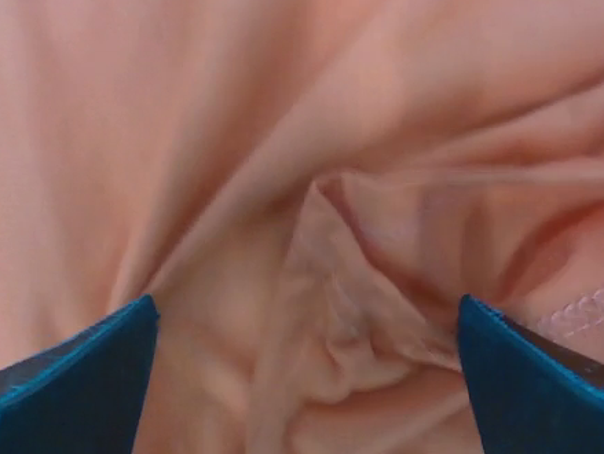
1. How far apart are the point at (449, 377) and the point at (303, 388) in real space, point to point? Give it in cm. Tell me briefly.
Looks like 4.3 cm.
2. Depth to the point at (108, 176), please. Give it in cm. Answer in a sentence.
The camera is 16.1 cm from the point at (108, 176).
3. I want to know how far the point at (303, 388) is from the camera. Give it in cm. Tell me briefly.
Around 15.6 cm.
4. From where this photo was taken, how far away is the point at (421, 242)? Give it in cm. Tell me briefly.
Looks like 15.2 cm.
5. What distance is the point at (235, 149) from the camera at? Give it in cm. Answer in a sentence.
The camera is 16.1 cm from the point at (235, 149).
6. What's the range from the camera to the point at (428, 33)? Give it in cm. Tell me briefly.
15.9 cm, roughly.
